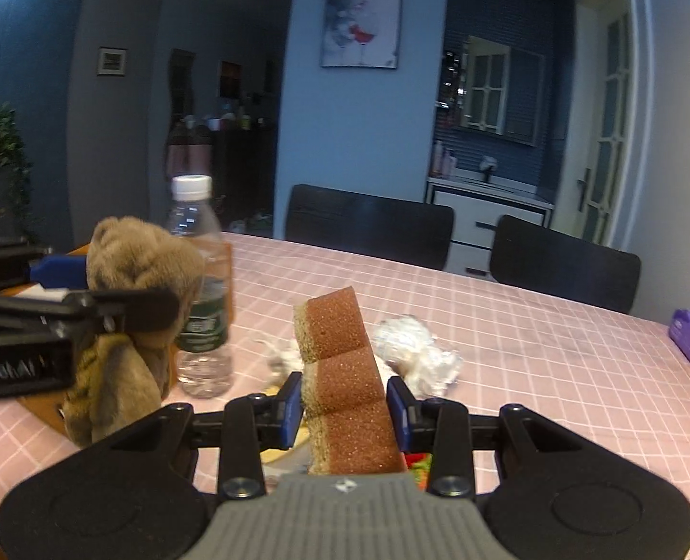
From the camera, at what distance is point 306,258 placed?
0.75 m

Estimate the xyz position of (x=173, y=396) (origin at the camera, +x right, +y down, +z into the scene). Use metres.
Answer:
(-0.185, 0.124, 0.341)

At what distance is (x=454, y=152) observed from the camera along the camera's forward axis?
7.558ft

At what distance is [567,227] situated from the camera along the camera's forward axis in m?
1.74

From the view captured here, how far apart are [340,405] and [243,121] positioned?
3.55m

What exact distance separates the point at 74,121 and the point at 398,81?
1976 millimetres

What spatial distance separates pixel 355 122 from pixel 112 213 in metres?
1.78

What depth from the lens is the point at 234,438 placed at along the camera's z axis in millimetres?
73

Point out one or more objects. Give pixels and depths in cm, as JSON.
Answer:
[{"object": "brown sponge", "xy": [341, 353], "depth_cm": 14.1}]

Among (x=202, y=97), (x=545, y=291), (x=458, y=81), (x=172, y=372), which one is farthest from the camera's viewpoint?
(x=202, y=97)

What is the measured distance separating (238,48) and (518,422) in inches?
153.85

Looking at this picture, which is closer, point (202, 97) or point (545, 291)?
point (545, 291)

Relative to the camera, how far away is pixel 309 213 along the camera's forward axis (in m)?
0.87

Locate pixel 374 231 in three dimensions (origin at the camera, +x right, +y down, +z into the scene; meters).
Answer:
(0.069, -0.114, 0.832)

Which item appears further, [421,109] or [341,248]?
[421,109]

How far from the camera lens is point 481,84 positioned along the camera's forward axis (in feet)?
6.76

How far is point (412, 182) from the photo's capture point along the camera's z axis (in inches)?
76.28

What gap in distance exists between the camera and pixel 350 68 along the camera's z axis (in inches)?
69.95
